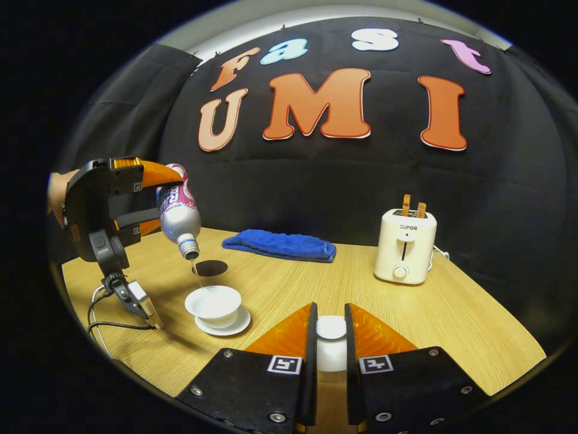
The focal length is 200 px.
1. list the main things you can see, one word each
bottle, bowl, saucer, cloth, toaster, table, letters, grippers, cable
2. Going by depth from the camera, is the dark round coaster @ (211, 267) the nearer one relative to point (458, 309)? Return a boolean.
false
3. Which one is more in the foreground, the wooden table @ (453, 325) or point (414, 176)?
the wooden table @ (453, 325)
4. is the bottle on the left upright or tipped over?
tipped over
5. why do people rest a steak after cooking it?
to keep the juices in
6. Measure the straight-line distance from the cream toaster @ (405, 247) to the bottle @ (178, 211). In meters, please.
0.393 m
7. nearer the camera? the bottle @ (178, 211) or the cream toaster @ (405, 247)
the bottle
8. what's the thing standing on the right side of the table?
a toaster
